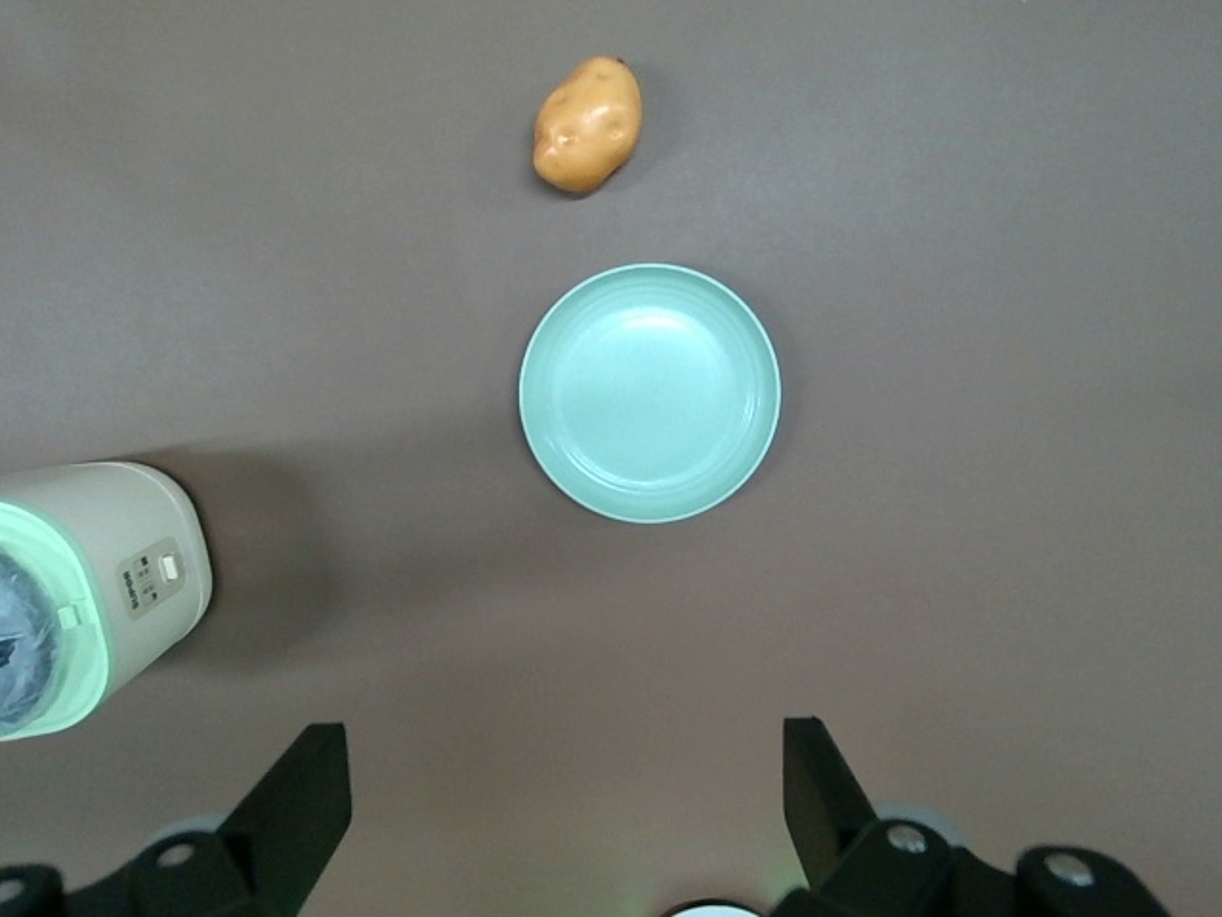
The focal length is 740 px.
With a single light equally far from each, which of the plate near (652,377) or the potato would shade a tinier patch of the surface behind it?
the potato

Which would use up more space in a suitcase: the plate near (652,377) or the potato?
the plate

